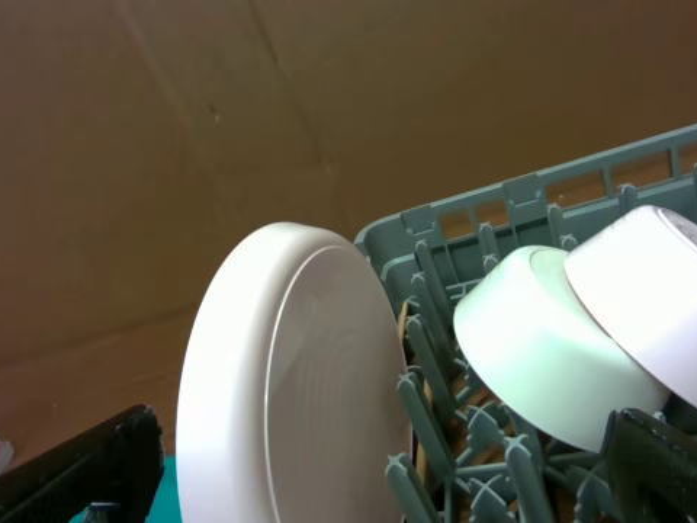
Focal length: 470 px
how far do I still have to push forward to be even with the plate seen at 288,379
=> Estimated 2.4 in.
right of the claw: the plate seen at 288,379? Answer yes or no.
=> No.
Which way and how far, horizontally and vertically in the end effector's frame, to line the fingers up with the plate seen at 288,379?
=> The gripper should go 1.3 in to the left and 1.4 in down.
